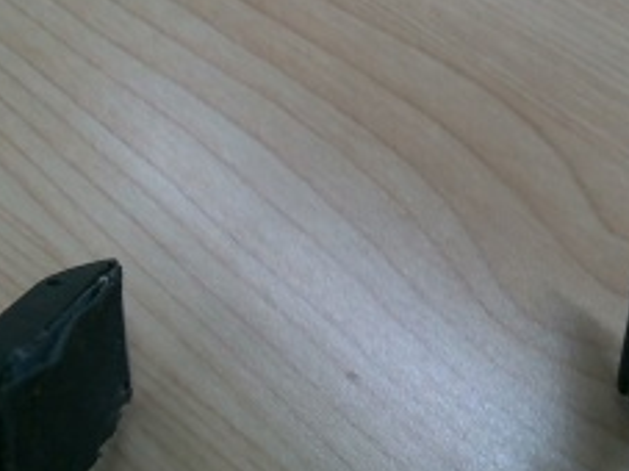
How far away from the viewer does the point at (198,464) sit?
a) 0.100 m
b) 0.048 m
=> a
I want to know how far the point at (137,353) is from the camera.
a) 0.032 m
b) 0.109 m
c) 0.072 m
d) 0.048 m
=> b
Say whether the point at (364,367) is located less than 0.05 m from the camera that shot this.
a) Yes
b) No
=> b
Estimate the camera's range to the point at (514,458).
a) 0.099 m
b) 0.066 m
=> a
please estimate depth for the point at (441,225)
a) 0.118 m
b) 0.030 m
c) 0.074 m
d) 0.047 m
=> a
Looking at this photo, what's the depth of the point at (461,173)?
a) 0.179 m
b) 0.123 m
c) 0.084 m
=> b
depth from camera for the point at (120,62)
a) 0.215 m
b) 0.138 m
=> b
